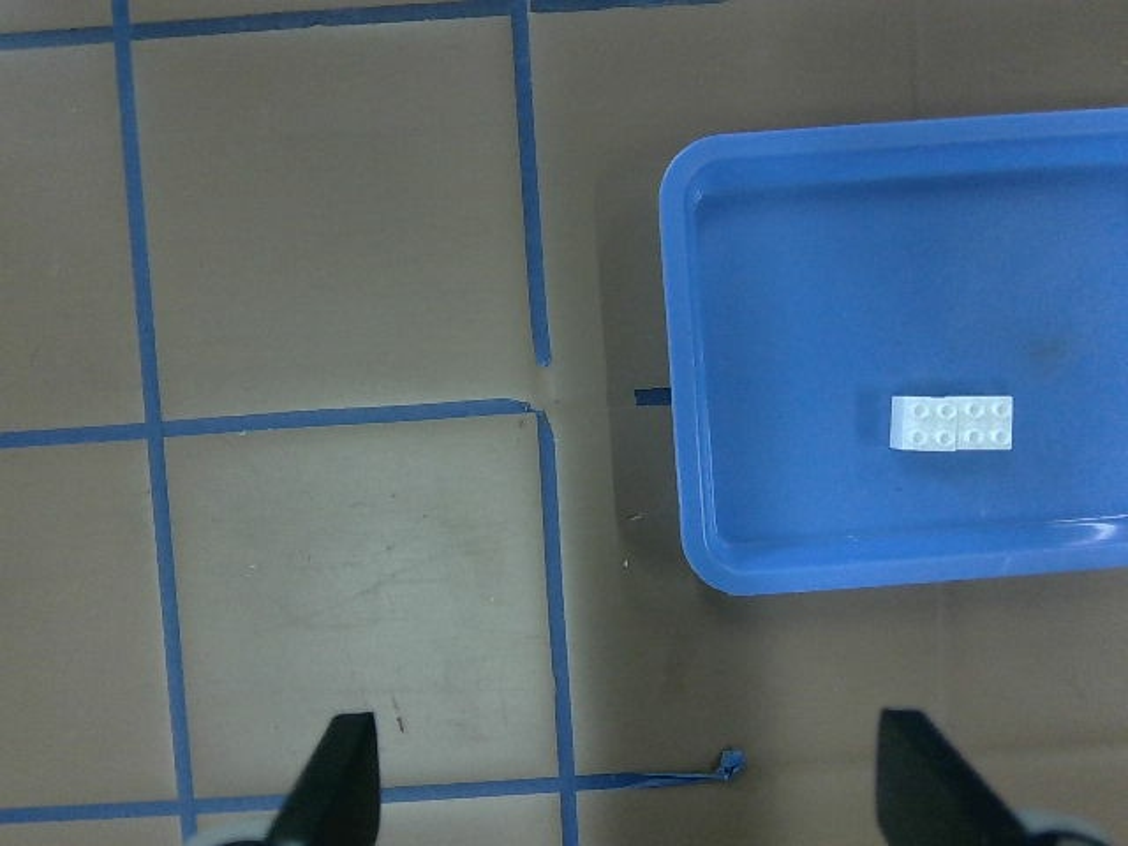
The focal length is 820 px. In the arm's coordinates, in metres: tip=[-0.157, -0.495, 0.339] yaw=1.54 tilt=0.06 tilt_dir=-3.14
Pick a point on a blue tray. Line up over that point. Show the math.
Blue tray: pixel (855, 265)
Going straight down, the gripper lands at: (590, 492)
Offset right in the picture ≈ 0.162 m
Offset up in the picture ≈ 0.139 m
Picture right, in the arm's axes = (cos(yaw), sin(yaw)) = (cos(1.54), sin(1.54)) = (0.031, 1.000)
Picture up, in the arm's axes = (-sin(yaw), cos(yaw)) = (-1.000, 0.031)
Move = offset right · picture right + offset up · picture up = 0.162 · (0.031, 1.000) + 0.139 · (-1.000, 0.031) = (-0.134, 0.166) m
Goal = tip + move = (-0.157, -0.495) + (-0.134, 0.166) = (-0.291, -0.329) m
Length of the move = √((-0.134)² + 0.166²) = 0.213 m
Lined up already (within 0.02 m)? 0.213 ≥ 0.02, so no
